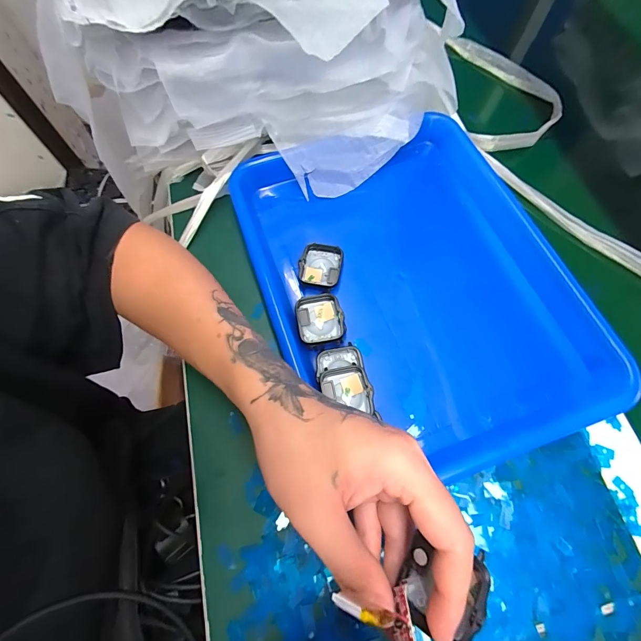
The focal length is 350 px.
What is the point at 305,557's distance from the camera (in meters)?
0.244

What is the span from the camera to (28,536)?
24.2 cm

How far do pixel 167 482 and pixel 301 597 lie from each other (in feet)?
0.759

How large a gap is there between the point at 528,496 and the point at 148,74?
0.441 m

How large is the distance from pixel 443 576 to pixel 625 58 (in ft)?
2.762

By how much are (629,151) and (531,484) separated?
70.9 cm

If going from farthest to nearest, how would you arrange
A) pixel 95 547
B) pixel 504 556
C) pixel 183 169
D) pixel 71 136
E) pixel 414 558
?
1. pixel 71 136
2. pixel 183 169
3. pixel 95 547
4. pixel 504 556
5. pixel 414 558

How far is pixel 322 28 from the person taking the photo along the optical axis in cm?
28.3

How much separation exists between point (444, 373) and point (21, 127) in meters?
1.385

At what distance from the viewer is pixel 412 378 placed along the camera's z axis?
294mm

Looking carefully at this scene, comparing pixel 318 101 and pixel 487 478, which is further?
pixel 318 101

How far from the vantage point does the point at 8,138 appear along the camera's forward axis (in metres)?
1.048

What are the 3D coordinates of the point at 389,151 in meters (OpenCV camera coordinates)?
(0.069, -0.169, 0.346)

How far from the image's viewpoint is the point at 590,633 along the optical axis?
0.226 meters

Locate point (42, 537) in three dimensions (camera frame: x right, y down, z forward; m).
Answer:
(-0.201, 0.157, 0.250)

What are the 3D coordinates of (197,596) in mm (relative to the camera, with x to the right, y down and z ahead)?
(-110, 247, 310)

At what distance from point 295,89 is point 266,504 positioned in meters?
0.357

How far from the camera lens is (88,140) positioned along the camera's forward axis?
126.2 centimetres

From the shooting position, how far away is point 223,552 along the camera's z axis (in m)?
0.248

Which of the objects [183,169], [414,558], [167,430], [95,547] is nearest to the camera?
[414,558]

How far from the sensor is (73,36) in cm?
23.5

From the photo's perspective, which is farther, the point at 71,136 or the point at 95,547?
the point at 71,136
